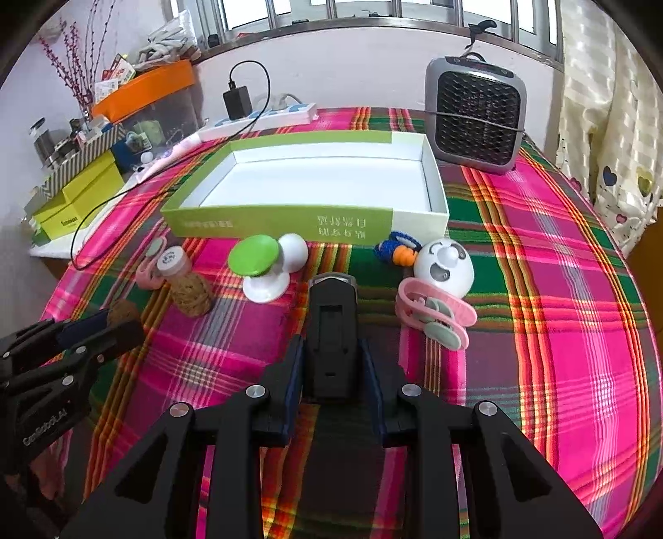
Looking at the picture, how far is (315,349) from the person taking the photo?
0.356 ft

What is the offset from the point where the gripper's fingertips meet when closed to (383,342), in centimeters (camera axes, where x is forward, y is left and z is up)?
(0.7, -2.9, 0.1)

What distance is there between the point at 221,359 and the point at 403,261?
0.126 meters

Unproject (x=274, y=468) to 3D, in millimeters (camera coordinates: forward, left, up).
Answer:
(97, 27, -93)

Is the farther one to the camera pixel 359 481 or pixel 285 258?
pixel 285 258

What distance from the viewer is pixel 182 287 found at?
146 millimetres

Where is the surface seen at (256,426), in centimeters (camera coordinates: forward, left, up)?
(6.6, 2.2, -4.5)

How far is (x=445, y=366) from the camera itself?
12.2 centimetres

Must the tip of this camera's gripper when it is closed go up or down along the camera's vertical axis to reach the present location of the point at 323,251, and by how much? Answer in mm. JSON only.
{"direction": "up", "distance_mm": 55}

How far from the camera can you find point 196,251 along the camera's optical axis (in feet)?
0.664

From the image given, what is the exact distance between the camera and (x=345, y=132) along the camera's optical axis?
24.6cm

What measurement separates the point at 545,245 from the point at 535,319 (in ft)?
0.275

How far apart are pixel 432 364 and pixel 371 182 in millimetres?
177

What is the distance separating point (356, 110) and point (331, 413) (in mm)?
516

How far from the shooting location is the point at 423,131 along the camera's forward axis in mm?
335

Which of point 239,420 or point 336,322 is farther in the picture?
point 336,322

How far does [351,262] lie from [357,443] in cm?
11.5

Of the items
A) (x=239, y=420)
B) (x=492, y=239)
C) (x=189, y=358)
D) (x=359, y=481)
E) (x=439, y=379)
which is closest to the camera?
(x=239, y=420)

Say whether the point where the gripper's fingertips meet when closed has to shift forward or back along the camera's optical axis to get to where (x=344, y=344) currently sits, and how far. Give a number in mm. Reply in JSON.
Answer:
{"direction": "back", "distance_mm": 19}

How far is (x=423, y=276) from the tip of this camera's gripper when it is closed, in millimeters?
66

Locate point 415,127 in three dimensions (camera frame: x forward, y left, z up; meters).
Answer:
(0.350, -0.141, 0.248)

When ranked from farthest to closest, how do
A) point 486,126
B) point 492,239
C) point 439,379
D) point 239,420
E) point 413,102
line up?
point 413,102 > point 486,126 > point 492,239 > point 439,379 > point 239,420

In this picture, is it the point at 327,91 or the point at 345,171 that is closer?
the point at 345,171

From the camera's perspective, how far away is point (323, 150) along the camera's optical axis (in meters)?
0.268

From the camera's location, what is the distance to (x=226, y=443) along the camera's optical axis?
5.3 cm

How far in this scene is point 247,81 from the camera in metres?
0.466

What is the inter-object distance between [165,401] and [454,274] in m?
0.194
